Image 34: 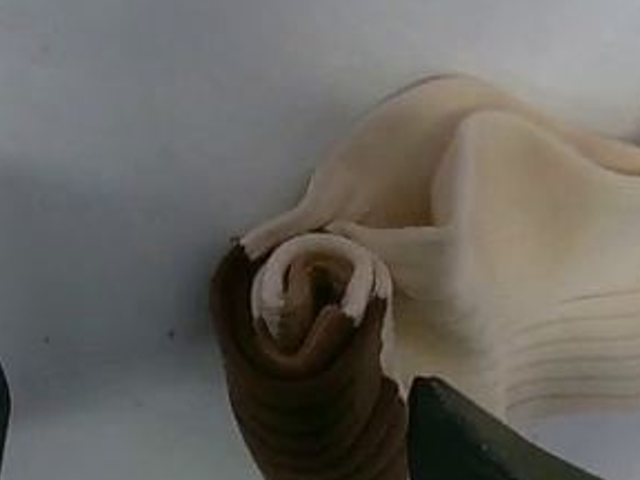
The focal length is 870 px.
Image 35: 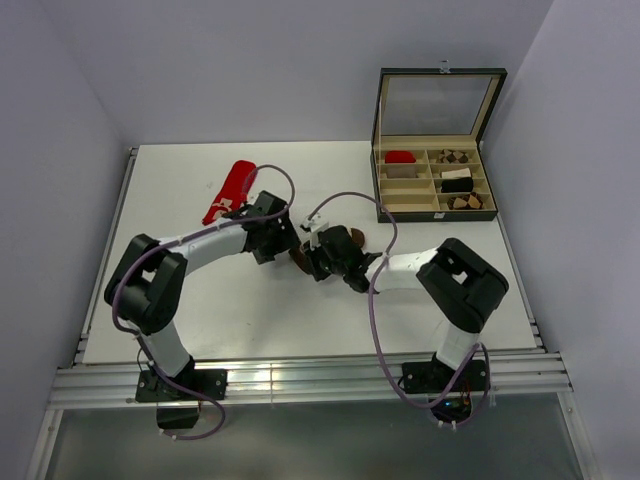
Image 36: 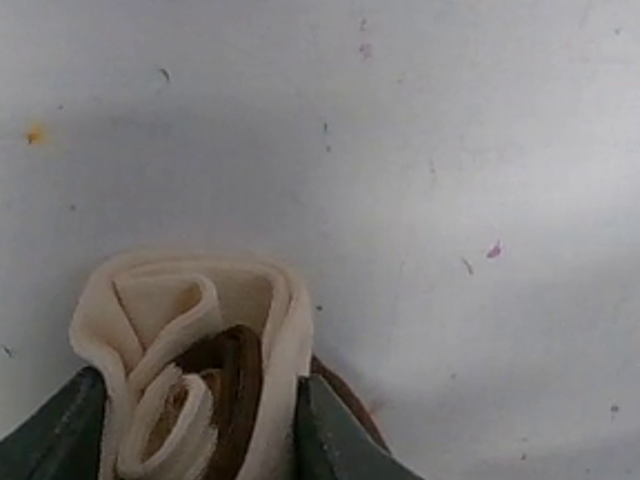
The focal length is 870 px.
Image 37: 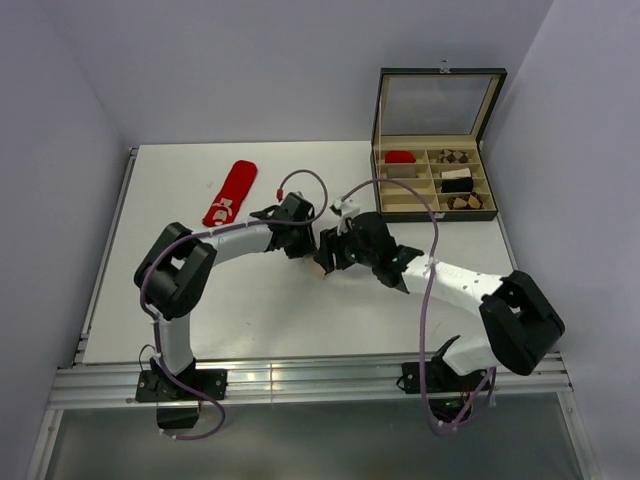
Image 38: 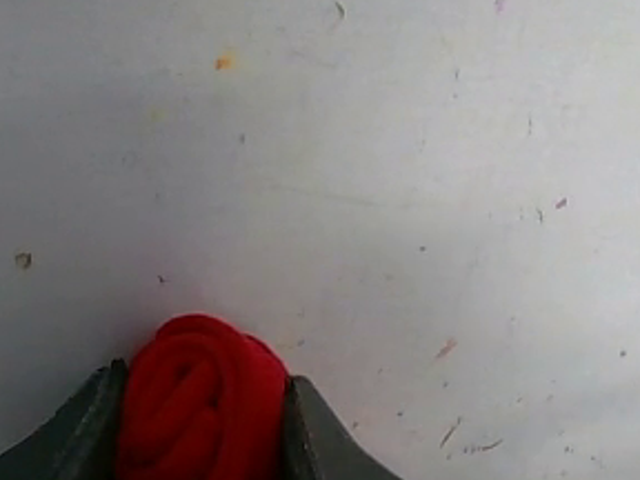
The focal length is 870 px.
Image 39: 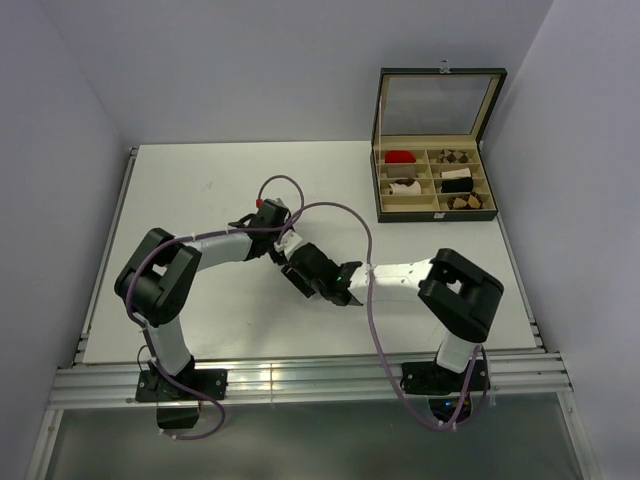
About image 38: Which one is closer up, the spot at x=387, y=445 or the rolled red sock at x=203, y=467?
the rolled red sock at x=203, y=467
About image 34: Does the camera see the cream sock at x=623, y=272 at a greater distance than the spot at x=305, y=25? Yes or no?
yes
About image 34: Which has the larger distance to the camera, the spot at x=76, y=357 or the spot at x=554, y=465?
the spot at x=76, y=357
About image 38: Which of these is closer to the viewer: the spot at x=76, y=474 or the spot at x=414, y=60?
the spot at x=76, y=474
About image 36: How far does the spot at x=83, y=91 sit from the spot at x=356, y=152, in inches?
2.0 inches
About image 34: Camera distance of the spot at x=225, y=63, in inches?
6.2 inches
